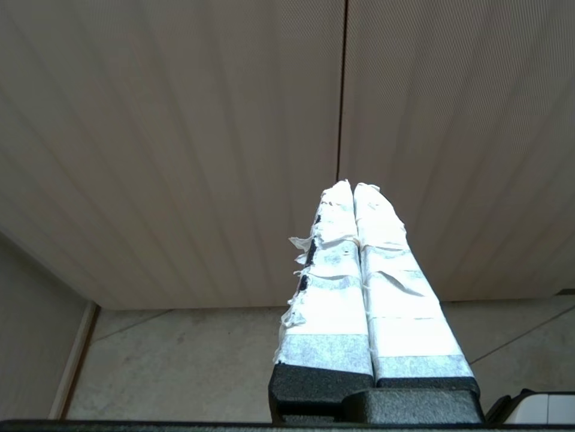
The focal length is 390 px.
Prompt: How far does the ribbed doors at 176,149 lie from the point of view of this shot in cm?
Response: 38.7 centimetres

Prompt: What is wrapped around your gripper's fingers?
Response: Frayed white tape

Prompt: What's the distance to pixel 60,269 from the camera position in cm?
Response: 61.1 centimetres

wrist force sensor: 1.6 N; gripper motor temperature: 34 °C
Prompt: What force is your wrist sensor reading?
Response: My wrist force sensor reads 1.6 N.

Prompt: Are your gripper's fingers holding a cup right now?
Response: No, there is no cup between the fingers.

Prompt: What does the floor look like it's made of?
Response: Stone or ceramic tile

